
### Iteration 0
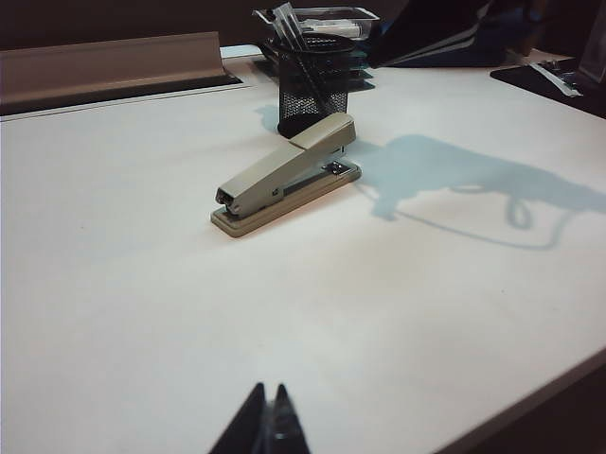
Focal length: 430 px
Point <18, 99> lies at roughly 59.6cm from the camera.
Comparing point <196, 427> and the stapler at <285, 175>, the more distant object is the stapler at <285, 175>.

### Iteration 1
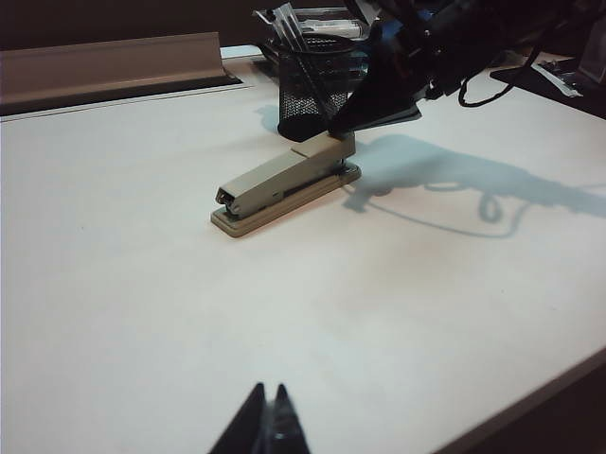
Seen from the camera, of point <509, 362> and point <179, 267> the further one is point <179, 267>.
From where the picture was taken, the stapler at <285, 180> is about 37.3cm away.
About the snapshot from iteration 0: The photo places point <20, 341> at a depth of 26.3cm.
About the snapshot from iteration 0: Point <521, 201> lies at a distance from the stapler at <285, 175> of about 22.1cm.
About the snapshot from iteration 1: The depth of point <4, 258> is 32.6cm.
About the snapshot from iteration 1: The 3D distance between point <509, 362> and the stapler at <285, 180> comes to 21.9cm.
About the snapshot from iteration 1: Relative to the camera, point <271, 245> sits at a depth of 34.3cm.
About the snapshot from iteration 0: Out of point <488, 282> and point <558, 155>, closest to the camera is point <488, 282>.
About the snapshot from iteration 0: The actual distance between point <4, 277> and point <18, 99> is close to 40.4cm.
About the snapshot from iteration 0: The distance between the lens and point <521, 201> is 40.1cm.
